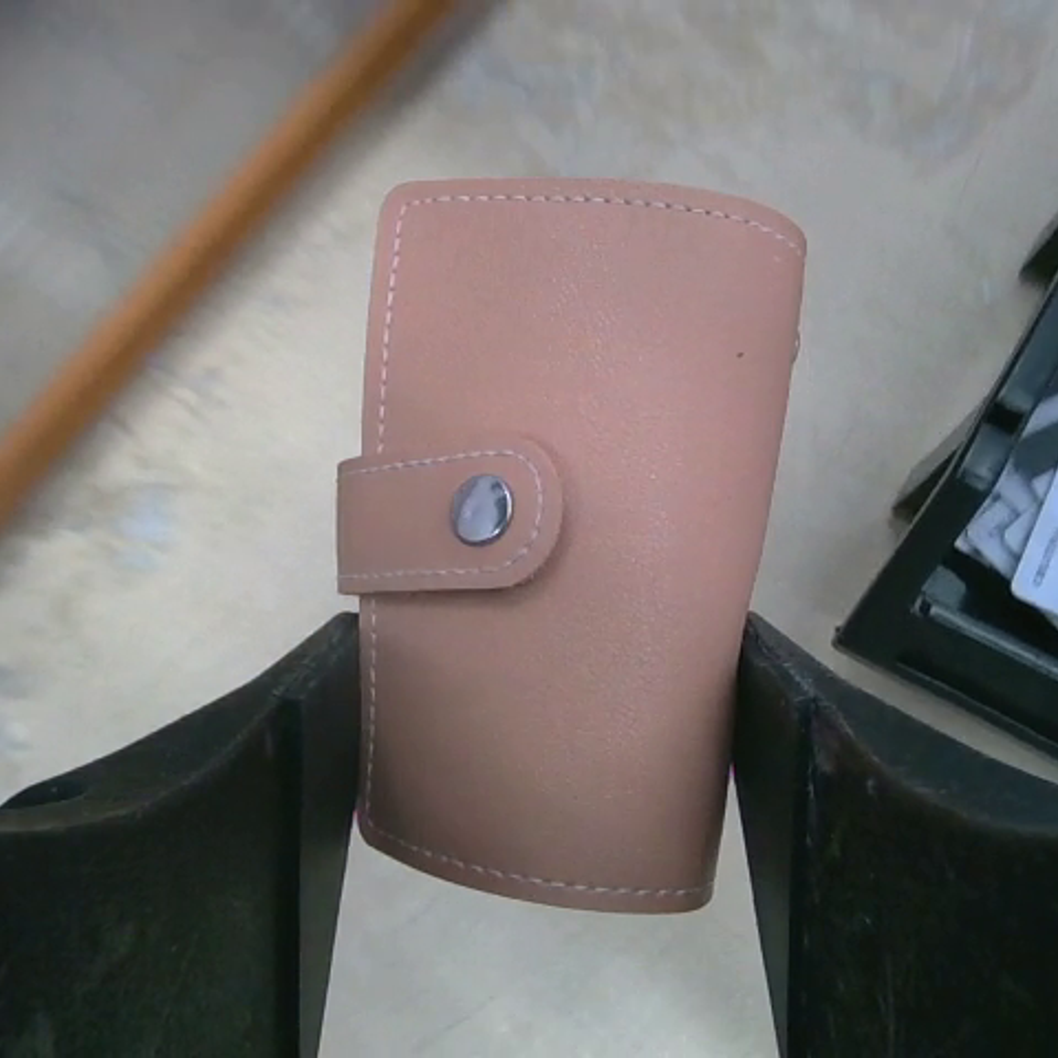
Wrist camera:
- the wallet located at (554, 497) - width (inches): 2.5
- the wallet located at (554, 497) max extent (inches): 4.1
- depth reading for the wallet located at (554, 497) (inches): 4.7
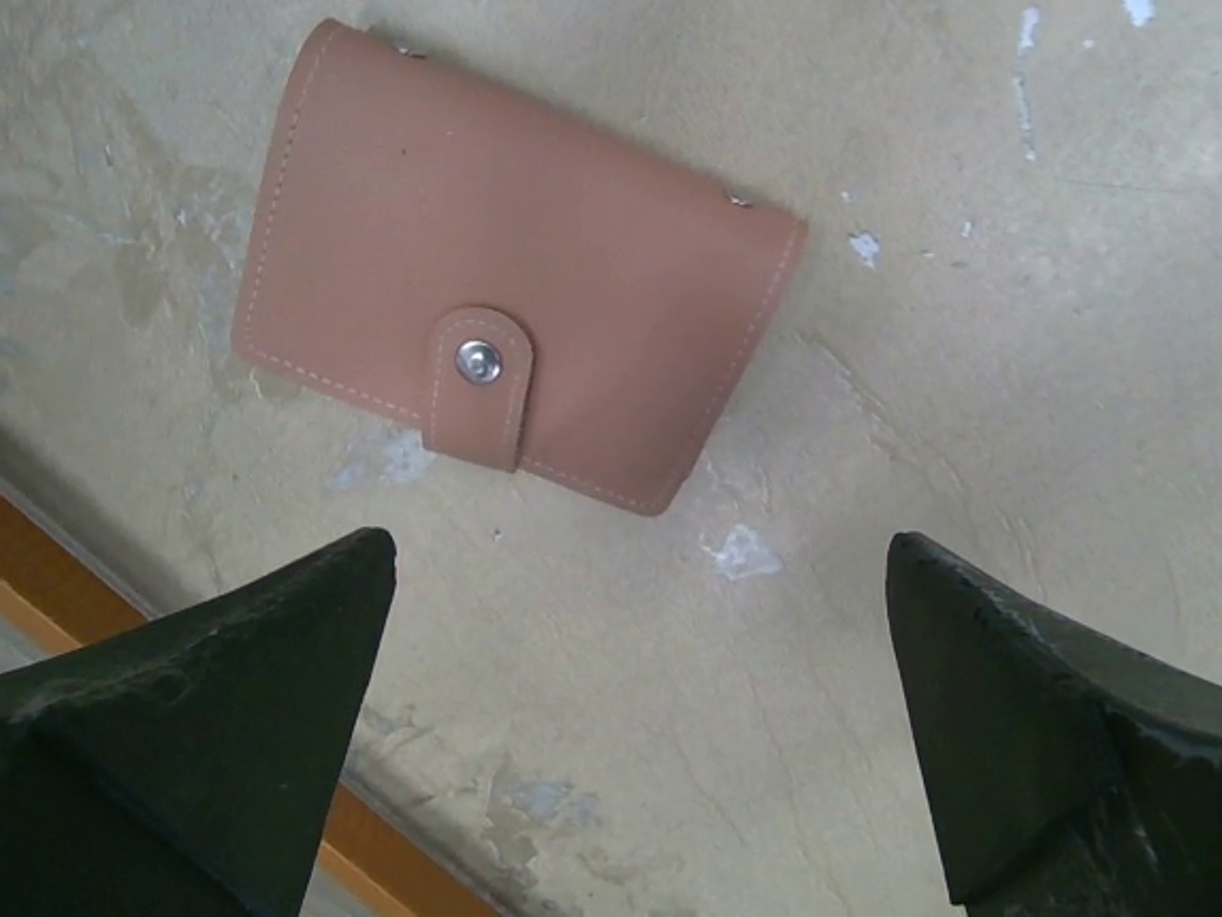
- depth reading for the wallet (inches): 6.7
